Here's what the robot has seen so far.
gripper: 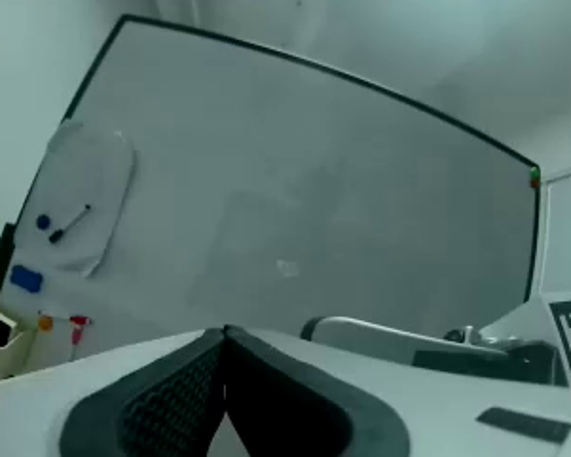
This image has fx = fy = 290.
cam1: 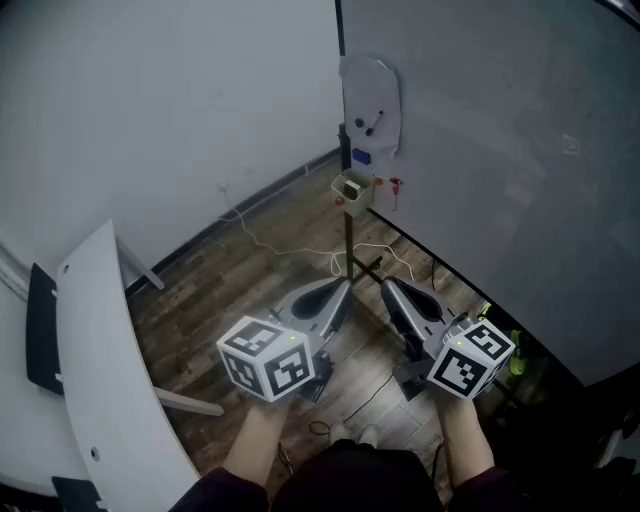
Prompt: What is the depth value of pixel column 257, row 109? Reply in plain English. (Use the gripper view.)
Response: Estimated at 56.0 centimetres.

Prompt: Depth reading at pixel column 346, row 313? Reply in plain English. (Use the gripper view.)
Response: 56.2 centimetres.

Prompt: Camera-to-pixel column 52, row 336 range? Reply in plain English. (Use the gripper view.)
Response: 43.6 centimetres from the camera.

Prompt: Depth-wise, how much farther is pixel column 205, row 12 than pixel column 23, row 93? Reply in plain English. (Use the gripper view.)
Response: It's 107.3 centimetres deeper.

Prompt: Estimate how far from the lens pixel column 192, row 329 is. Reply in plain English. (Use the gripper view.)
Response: Roughly 49.9 centimetres from the viewpoint.

